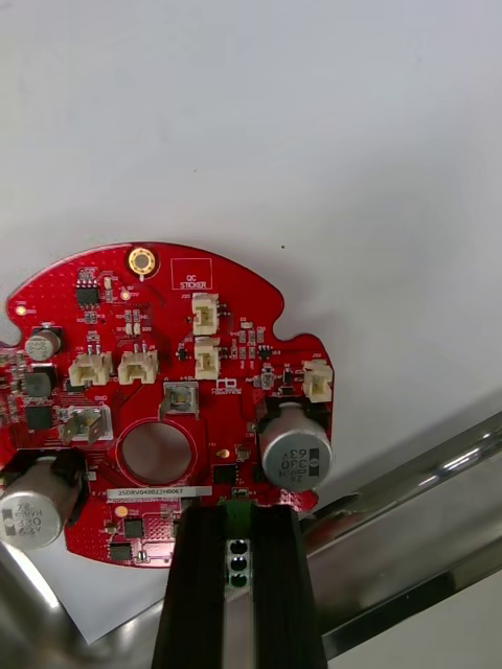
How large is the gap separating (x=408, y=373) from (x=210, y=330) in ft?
0.226

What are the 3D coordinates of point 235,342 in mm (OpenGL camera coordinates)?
(-1, -5, -107)

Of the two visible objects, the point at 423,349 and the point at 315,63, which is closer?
the point at 315,63

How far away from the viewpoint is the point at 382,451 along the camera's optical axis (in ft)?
0.448

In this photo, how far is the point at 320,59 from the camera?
105 mm

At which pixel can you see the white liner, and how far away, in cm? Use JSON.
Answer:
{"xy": [314, 127], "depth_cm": 10.9}

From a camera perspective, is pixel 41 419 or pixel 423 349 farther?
pixel 423 349

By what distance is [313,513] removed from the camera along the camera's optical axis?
0.450 ft

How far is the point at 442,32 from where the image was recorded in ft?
0.352

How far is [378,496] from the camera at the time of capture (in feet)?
0.442

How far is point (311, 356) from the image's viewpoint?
11.1cm

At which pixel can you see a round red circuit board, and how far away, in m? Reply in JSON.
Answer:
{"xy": [225, 419], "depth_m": 0.113}

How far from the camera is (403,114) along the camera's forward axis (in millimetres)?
111

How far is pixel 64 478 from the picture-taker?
0.102 metres

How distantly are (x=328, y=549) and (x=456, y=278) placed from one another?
0.093 meters

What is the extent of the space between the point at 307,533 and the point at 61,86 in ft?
0.479

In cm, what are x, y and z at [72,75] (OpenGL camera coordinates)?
(-4.1, 6.0, -9.8)

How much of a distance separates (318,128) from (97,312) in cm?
7.5

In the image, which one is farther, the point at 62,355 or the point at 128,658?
the point at 128,658
